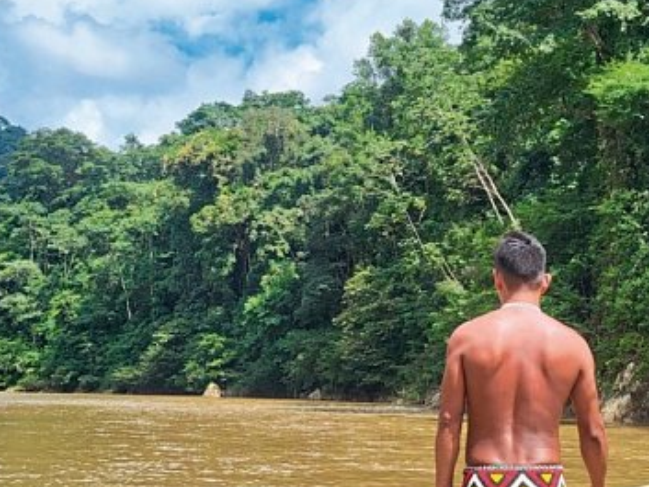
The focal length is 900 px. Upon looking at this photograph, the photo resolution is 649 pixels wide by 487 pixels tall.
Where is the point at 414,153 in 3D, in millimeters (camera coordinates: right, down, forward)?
(3601, -3603, 35813)

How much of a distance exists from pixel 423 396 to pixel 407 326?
3293 millimetres

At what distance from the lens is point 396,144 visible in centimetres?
3716

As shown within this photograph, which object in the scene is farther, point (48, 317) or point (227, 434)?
point (48, 317)

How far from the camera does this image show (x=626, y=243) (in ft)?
67.2

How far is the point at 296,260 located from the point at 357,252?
626cm

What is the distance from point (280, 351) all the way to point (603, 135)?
23.8 metres

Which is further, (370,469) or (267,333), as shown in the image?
(267,333)

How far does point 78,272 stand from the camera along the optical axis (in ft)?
196

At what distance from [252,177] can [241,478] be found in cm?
4102

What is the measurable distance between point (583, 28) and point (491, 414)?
22137mm

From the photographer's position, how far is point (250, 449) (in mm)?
14638

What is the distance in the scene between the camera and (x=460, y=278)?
31528 mm

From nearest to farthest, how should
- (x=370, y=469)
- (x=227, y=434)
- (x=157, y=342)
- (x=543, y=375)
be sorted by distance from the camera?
(x=543, y=375)
(x=370, y=469)
(x=227, y=434)
(x=157, y=342)

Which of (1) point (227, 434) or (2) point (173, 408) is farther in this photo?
(2) point (173, 408)

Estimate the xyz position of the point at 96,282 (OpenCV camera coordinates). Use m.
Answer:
(-14.24, 2.40, 56.58)

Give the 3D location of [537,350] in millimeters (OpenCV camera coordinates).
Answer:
(719, 358, 3029)

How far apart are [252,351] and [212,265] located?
247 inches

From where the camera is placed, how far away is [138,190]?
6405 cm

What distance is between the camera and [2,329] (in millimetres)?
58469

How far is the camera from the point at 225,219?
48.1 meters

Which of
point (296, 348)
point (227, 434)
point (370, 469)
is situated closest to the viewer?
point (370, 469)

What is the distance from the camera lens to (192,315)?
51102 mm
